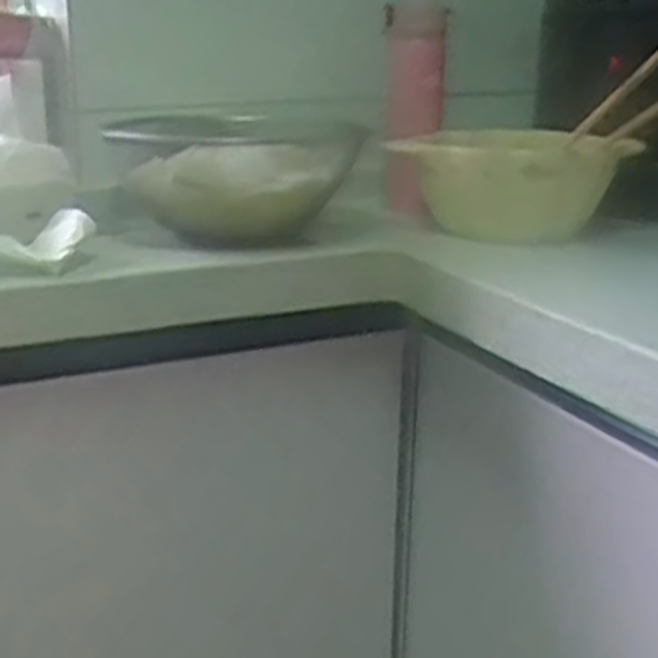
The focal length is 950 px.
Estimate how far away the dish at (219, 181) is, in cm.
83.7
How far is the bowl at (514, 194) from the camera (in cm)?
87.5
